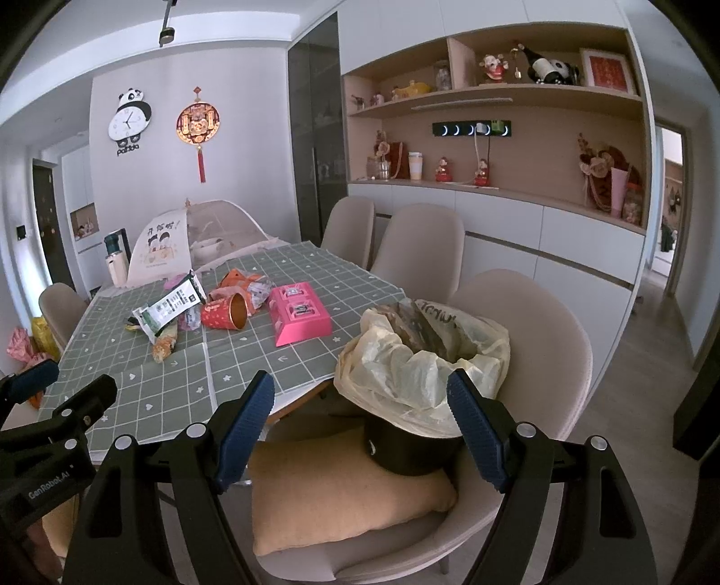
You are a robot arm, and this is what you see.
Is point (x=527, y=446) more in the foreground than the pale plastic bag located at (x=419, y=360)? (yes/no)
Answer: Yes
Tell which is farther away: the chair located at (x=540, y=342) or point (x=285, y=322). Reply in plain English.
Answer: That's point (x=285, y=322).
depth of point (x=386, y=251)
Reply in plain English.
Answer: 122.6 centimetres or so.
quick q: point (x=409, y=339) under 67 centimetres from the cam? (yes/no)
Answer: Yes
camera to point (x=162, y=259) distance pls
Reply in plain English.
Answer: It's roughly 81.7 centimetres from the lens.
